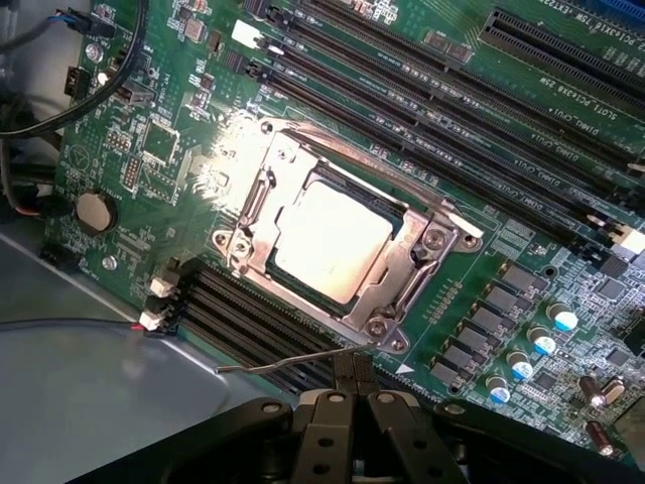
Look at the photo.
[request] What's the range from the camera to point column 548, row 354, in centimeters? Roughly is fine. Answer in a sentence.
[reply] The distance from the camera to point column 548, row 354 is 16 centimeters.
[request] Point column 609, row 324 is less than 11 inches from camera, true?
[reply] yes
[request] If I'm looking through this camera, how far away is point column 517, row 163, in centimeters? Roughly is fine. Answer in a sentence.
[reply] In camera coordinates, point column 517, row 163 has a depth of 14 centimeters.
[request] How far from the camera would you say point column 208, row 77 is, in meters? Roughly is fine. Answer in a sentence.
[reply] The depth of point column 208, row 77 is 0.16 meters.
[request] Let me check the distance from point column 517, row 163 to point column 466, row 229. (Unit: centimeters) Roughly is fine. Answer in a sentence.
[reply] The real-world distance between point column 517, row 163 and point column 466, row 229 is approximately 3 centimeters.
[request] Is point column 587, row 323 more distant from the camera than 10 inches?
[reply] no
